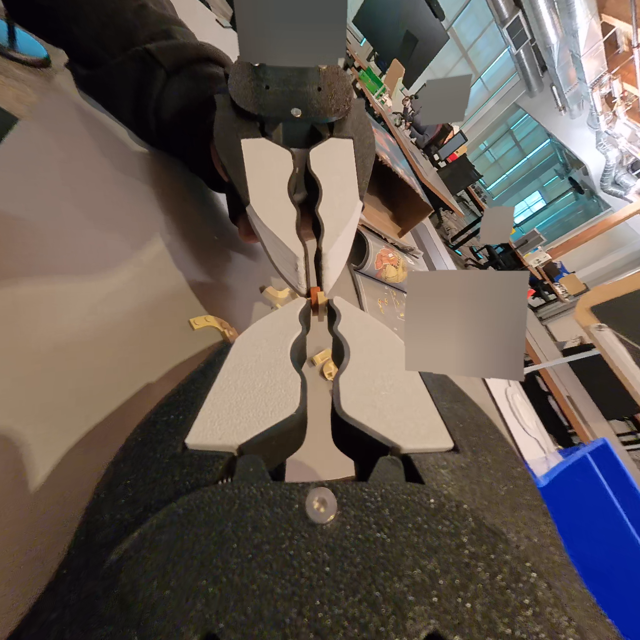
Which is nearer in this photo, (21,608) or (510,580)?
(510,580)

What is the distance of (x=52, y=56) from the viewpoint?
131.4cm

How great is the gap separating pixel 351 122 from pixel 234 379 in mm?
163

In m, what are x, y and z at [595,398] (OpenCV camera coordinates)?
(2.034, 0.577, 1.982)

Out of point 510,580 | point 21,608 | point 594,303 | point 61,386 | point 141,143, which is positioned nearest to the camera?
point 510,580

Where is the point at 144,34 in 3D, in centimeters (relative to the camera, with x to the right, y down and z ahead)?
(-13.0, -21.1, 19.9)

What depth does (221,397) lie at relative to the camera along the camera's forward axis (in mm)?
75

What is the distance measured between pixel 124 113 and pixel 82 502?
0.920 feet

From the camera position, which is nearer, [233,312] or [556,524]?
[233,312]

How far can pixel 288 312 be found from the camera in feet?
0.369

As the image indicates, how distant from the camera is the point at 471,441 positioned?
0.065m

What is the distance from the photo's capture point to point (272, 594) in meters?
0.040

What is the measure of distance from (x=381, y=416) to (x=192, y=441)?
47 mm

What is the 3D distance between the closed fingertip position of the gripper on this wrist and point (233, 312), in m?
0.091

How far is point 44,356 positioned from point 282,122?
0.171 metres

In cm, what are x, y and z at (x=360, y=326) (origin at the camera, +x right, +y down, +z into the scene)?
(1.6, 0.3, 10.5)

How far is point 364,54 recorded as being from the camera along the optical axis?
14.999ft

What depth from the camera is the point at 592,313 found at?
0.466m

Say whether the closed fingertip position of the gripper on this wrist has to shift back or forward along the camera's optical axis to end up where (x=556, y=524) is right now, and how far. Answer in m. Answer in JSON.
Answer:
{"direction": "forward", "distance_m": 0.190}

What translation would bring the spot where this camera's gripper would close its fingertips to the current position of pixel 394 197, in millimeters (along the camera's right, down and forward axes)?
(169, -268, 465)

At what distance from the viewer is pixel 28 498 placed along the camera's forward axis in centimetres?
10.4

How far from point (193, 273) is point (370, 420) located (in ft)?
0.593

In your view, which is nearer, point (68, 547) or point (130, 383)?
point (68, 547)

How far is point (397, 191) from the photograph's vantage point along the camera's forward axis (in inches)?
23.75

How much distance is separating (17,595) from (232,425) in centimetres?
10.9

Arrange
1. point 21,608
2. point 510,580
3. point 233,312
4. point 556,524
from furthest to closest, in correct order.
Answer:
point 556,524 → point 233,312 → point 21,608 → point 510,580

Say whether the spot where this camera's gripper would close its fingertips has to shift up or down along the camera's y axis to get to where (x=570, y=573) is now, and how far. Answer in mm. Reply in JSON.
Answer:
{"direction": "down", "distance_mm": 52}
